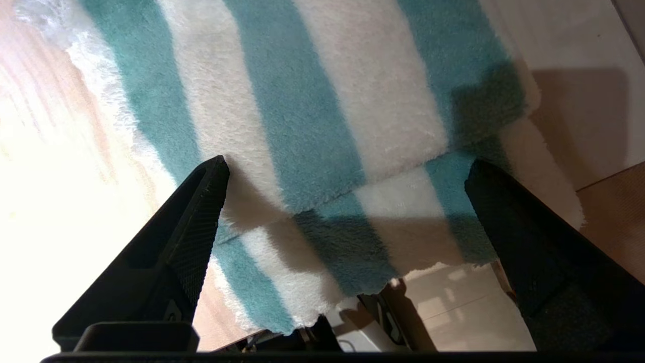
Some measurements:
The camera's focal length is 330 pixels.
> Please report the distance between the lens and pixel (447, 240).
140 millimeters
> Please report the distance between the lens and pixel (79, 52).
146 millimeters
> Please report the distance between the lens and pixel (539, 18).
156 millimeters
> Please report the distance between the lens and pixel (461, 59).
119 millimeters
> Please report the distance between the lens and pixel (562, 148).
160 millimeters
> Please report the distance between the lens and pixel (454, 20).
119 millimeters
> what is distance of pixel (434, 122) to the camera
113 millimeters
